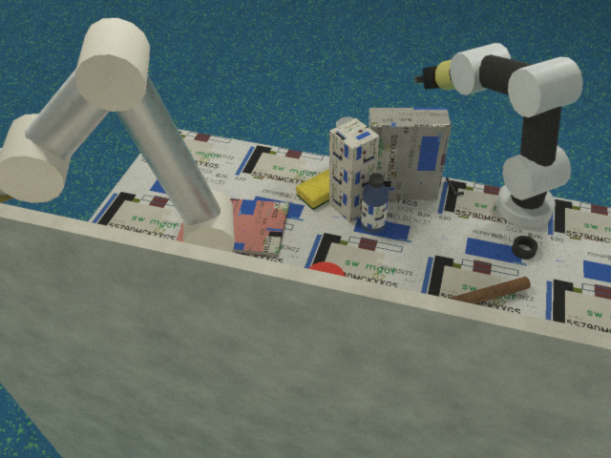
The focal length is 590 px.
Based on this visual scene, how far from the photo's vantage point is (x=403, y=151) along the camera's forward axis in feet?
3.999

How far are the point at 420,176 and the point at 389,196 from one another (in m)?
0.084

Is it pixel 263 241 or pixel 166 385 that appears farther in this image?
pixel 263 241

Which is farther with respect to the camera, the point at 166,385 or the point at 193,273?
the point at 166,385

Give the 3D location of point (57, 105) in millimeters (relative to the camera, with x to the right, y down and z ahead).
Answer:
(-329, -164, 809)

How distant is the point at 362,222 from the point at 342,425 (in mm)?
495

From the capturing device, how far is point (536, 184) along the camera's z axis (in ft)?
3.814

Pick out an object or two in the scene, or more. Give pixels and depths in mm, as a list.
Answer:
- sponge (315, 190): 1309 mm
- box (350, 166): 1163 mm
- bottle (374, 204): 1193 mm

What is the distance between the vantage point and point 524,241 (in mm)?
1214

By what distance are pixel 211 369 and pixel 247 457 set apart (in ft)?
0.994

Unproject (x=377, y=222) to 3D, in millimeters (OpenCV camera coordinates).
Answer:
(151, -13, 1233)

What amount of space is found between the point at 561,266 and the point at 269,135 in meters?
1.774

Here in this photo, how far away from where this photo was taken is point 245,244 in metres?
1.229

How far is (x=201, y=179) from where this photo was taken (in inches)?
38.19

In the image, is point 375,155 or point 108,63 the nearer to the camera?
point 108,63

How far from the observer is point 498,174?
2512 millimetres

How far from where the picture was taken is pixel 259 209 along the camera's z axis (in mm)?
1298

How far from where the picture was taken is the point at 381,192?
3.881 feet
